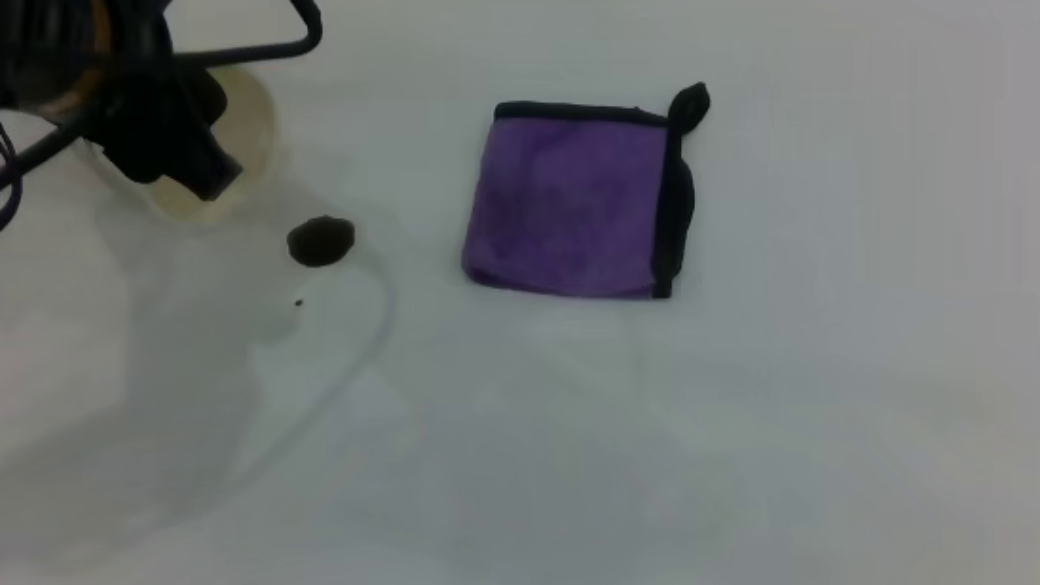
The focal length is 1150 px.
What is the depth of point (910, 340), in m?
0.548
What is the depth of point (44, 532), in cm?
53.0
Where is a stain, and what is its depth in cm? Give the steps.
Pixel: (323, 244)
Opposite edges: (287, 241), (353, 241)
Span in pixels = 353 - 287 = 66 px
True span ≈ 3.5 cm
Distance = focal length × true span / span in pixels = 1150 × 3.5 / 66 = 61.0 cm
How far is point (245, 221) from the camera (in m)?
0.620
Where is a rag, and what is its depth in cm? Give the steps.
Pixel: (575, 204)
Opposite edges: (480, 167), (694, 199)
Span in pixels = √((694 - 480)² + (199 - 167)²) = 216 px
True span ≈ 11.4 cm
Distance = focal length × true span / span in pixels = 1150 × 11.4 / 216 = 60.7 cm
